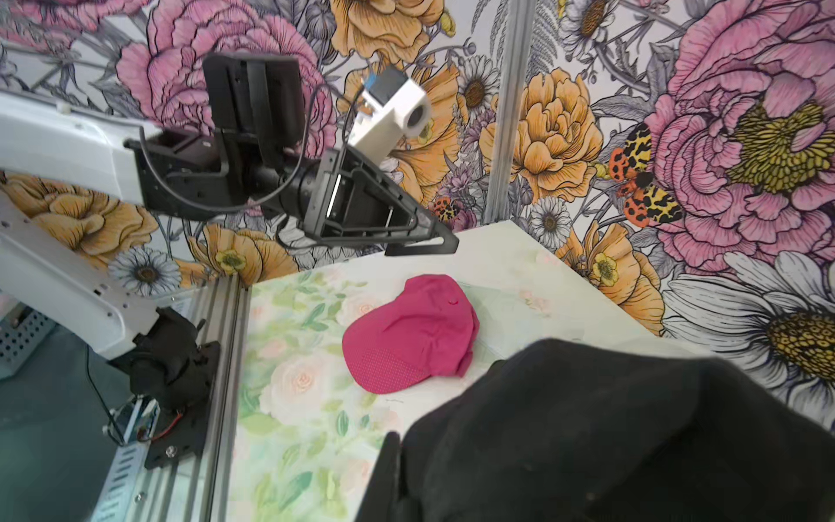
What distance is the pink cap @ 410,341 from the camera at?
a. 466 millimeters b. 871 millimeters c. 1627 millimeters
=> a
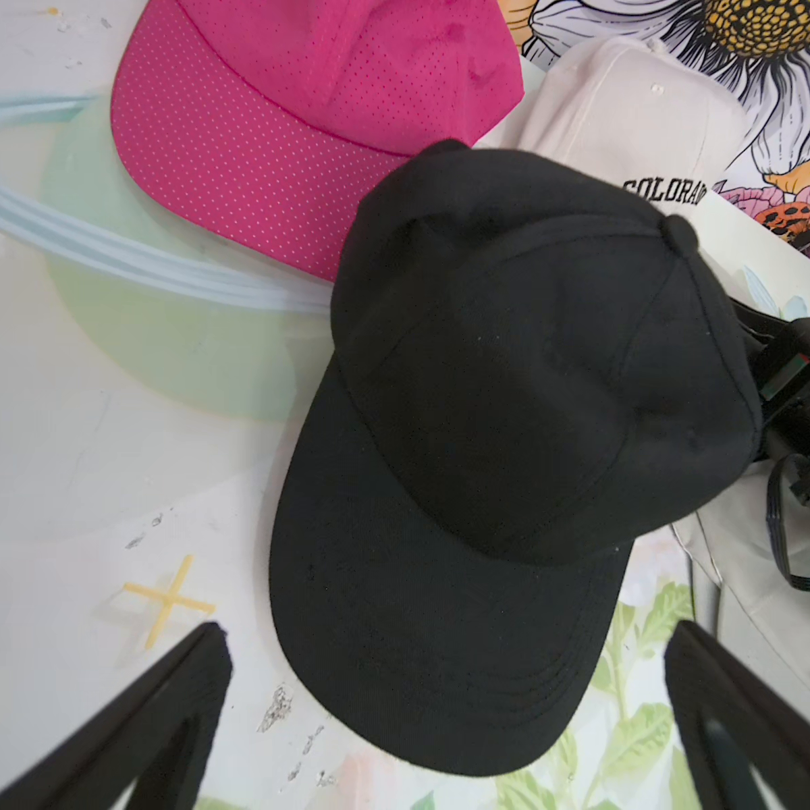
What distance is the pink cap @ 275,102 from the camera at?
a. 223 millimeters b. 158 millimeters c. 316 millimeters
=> a
